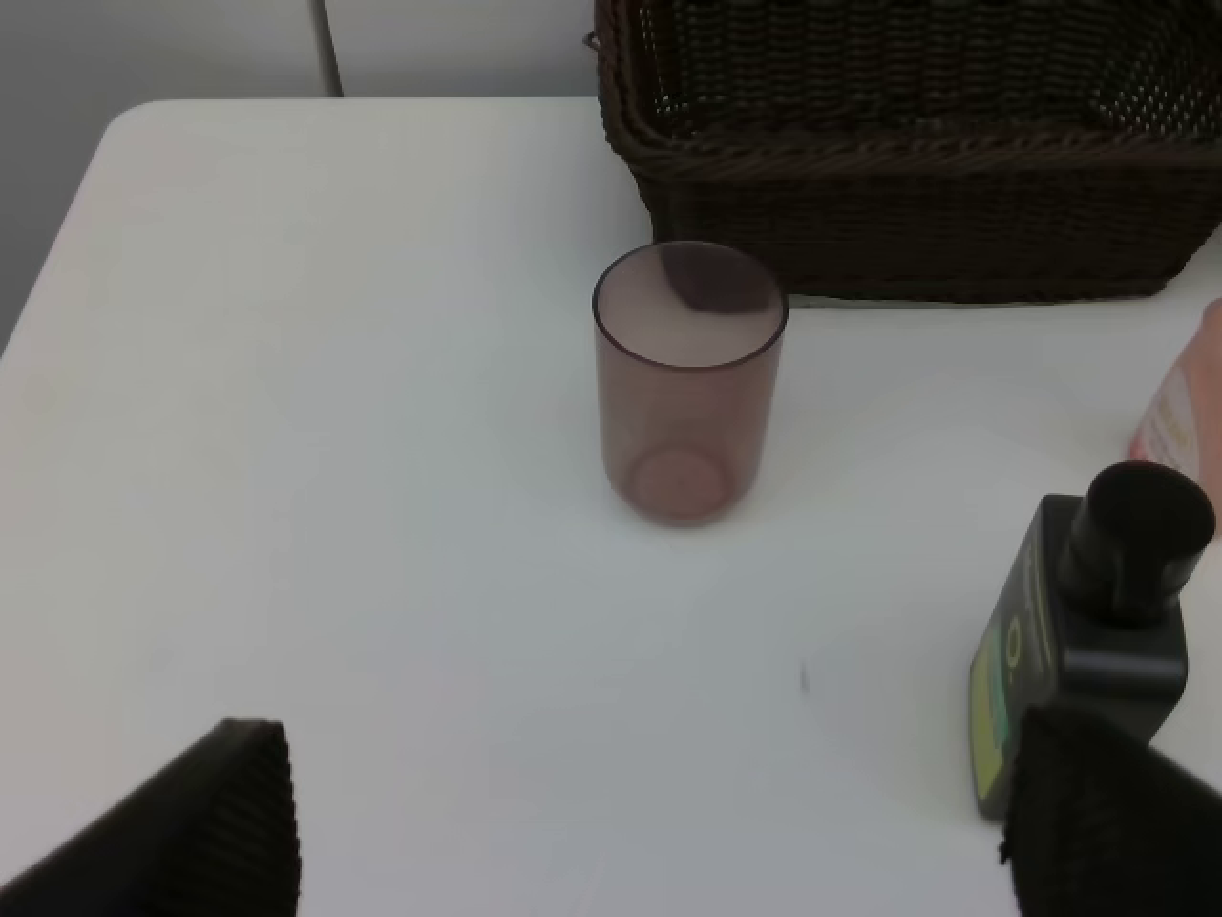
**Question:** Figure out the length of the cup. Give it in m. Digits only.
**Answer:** 0.112

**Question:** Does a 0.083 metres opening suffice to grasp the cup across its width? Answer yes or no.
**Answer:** yes

